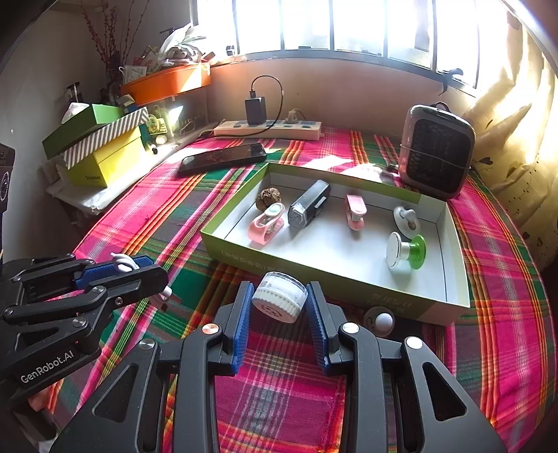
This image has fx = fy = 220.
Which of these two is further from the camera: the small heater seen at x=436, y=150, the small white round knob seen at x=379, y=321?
The small heater
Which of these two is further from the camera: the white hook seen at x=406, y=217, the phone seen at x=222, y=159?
The phone
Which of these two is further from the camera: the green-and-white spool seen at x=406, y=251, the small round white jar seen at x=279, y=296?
The green-and-white spool
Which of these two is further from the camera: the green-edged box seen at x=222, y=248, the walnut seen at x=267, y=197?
The walnut
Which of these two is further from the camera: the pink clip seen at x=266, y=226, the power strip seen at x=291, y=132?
The power strip
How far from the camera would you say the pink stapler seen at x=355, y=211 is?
0.205 m
